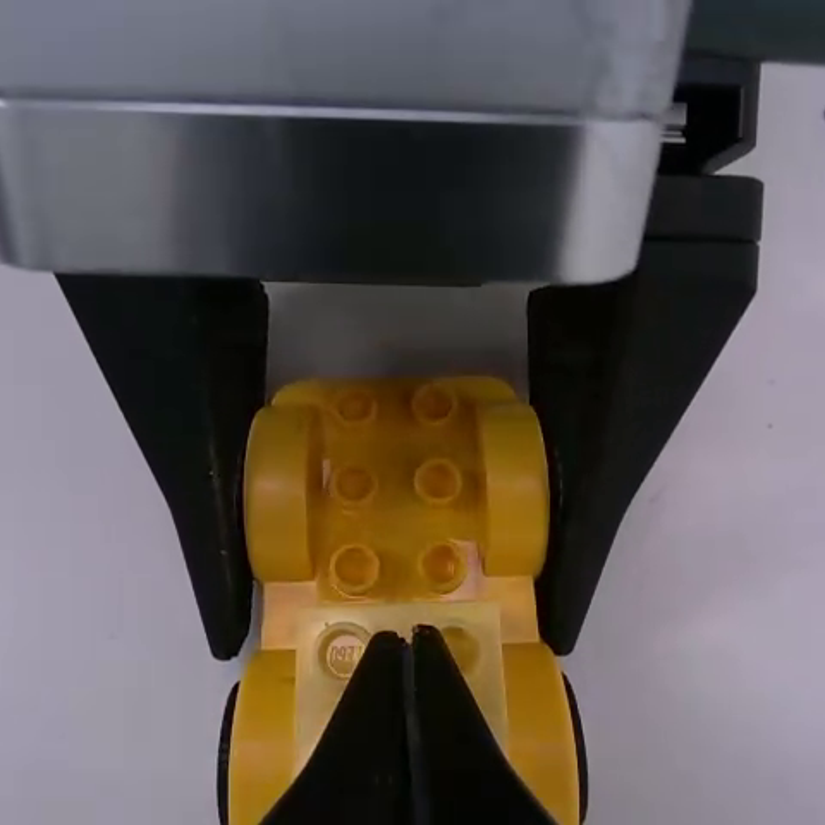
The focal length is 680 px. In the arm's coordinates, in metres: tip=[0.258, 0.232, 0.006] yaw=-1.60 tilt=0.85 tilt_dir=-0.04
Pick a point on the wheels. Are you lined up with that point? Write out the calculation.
Wheels: at (580, 757)
Going straight down, the gripper lands at: (403, 679)
Gap right in the image ≈ 0.029 m
Gap up in the image ≈ -0.013 m
Image right, in the arm's axes = (cos(yaw), sin(yaw)) = (cos(-1.60), sin(-1.60)) = (-0.029, -1.000)
Image up, in the arm's axes = (-sin(yaw), cos(yaw)) = (1.000, -0.029)
Move = gap right × image right + gap up × image up = 0.029 × (-0.029, -1.000) + (-0.013) × (1.000, -0.029) = (-0.014, -0.029) m
Goal = tip + move = (0.258, 0.232) + (-0.014, -0.029) = (0.244, 0.203) m
Distance to move = √((-0.014)² + (-0.029)²) = 0.032 m
Lined up (within 0.02 m)? 0.032 ≥ 0.02, so no
